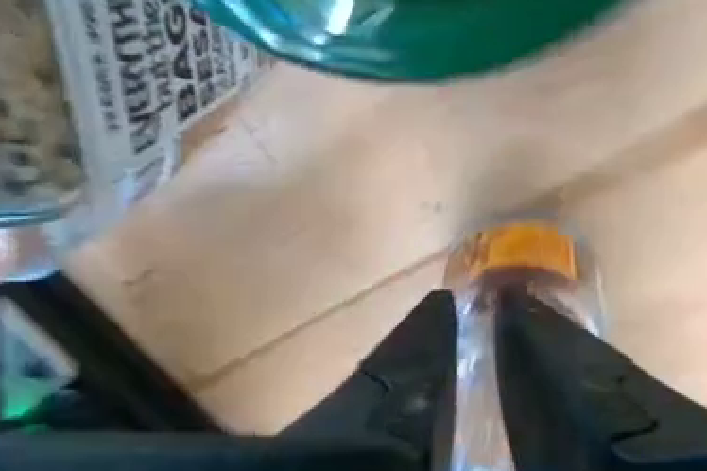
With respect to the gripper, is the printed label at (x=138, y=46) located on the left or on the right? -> left
